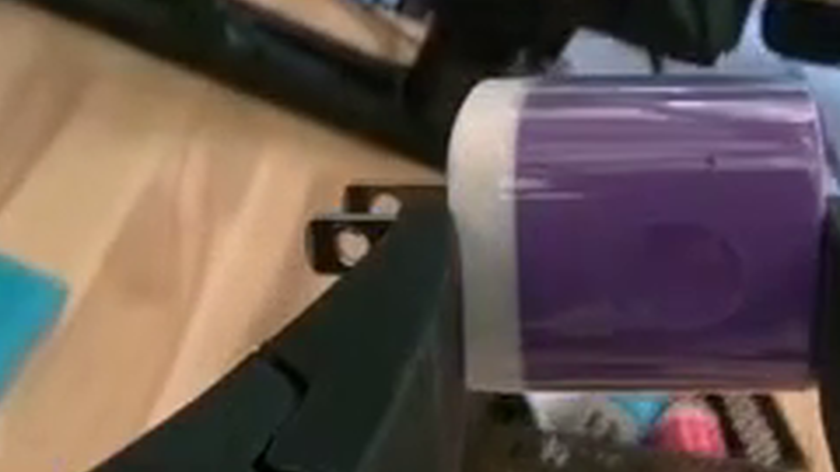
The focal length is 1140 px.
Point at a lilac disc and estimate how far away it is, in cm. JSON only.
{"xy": [638, 229], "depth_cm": 10.6}
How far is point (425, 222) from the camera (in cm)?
10.1
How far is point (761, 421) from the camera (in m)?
0.494
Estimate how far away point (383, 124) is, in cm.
63.5
